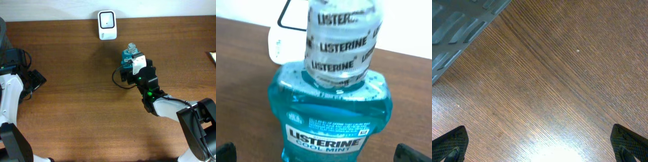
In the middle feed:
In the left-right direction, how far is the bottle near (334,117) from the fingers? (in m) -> Estimate: 0.011 m to the right.
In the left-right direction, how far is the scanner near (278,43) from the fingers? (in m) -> Estimate: 0.064 m to the left.
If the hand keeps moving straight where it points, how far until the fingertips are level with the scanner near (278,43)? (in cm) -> The scanner near (278,43) is 22.0 cm ahead.
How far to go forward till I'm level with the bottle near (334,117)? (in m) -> 0.005 m in the pointing direction.
